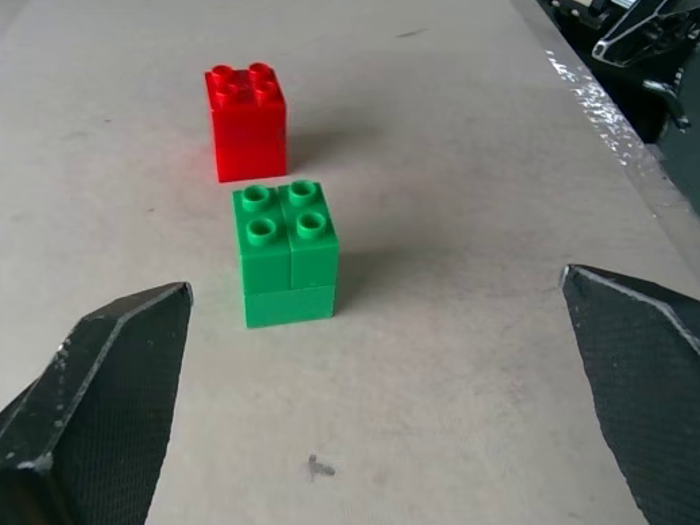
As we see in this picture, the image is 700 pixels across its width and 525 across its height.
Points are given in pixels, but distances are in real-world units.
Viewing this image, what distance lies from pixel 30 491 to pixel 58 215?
19.3cm

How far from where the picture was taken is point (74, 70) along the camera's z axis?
0.977ft

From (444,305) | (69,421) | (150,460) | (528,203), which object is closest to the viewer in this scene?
(69,421)

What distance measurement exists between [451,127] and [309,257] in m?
0.149

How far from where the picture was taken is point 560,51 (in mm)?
348

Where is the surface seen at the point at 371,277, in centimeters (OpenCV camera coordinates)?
(0.8, 0.6, 21.0)

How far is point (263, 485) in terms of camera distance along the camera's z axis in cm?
15.2

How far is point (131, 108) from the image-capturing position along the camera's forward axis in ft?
0.903

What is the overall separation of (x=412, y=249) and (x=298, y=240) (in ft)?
0.225

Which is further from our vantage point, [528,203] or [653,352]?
[528,203]

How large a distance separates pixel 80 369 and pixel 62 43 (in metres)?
0.327

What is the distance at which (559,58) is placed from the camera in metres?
0.343

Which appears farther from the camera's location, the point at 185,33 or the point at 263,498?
the point at 185,33

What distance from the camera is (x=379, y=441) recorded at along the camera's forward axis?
0.164 metres

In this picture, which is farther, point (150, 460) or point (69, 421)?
point (150, 460)

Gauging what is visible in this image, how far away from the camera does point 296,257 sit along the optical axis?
0.167 m

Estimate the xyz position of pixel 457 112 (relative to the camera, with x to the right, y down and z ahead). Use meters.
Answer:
(0.058, -0.081, 0.292)

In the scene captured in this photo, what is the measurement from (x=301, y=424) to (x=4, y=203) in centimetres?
16.6

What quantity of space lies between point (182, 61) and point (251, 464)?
0.807 feet

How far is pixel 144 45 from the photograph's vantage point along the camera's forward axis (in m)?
0.321

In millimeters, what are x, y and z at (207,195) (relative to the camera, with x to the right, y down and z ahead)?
(-64, -30, 235)

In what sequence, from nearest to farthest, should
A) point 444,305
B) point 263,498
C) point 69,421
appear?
point 69,421 → point 263,498 → point 444,305

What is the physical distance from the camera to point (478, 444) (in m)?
0.166
